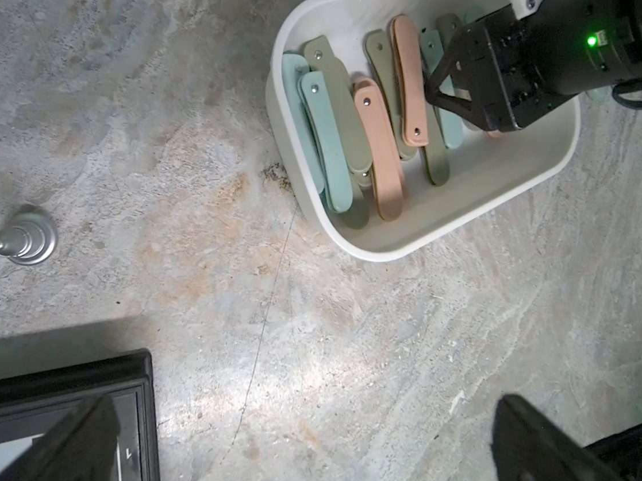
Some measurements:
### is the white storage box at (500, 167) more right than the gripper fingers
Yes

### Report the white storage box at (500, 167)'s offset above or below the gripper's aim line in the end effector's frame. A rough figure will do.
Down 0.04 m

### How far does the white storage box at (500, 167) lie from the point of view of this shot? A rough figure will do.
0.34 m

